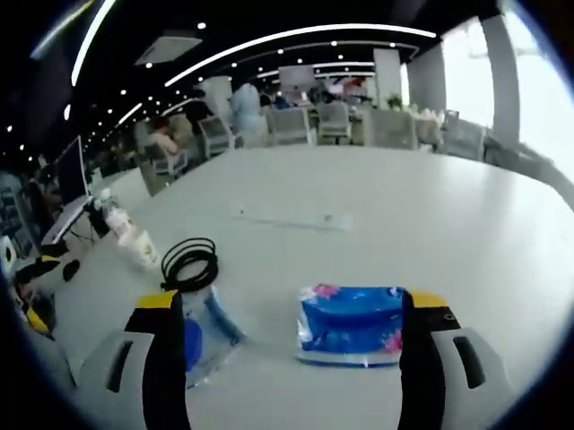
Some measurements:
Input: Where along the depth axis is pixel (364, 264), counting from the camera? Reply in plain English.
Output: In this image, the depth of pixel (364, 264) is roughly 10.3 in.
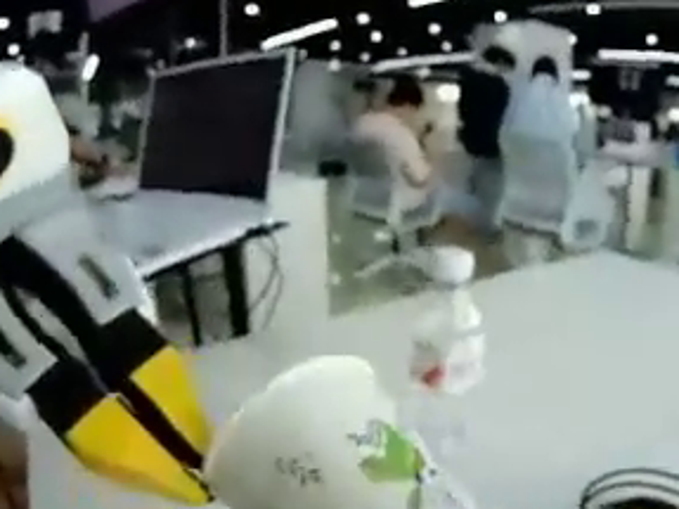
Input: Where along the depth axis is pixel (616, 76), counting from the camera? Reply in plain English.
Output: In this image, the depth of pixel (616, 76) is roughly 115.1 in.
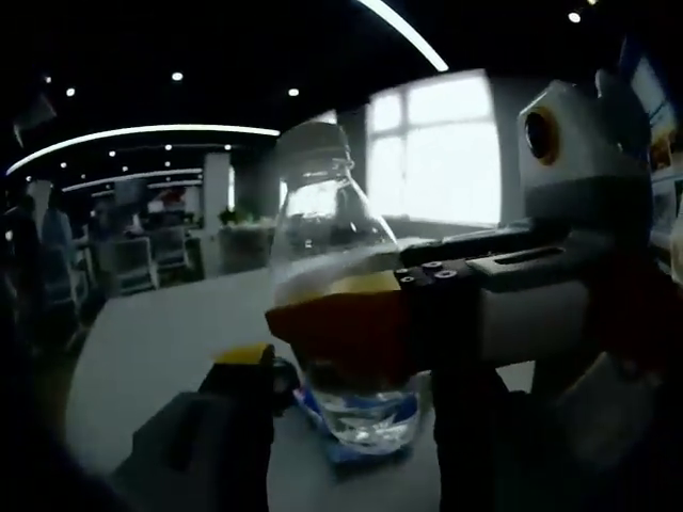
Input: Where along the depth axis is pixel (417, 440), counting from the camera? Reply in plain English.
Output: In this image, the depth of pixel (417, 440) is roughly 9.1 in.
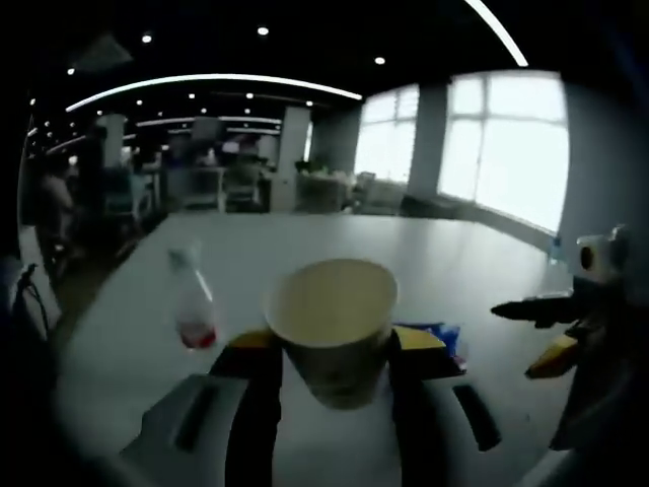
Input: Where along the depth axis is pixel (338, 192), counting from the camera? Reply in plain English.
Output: In this image, the depth of pixel (338, 192) is roughly 76.4 in.
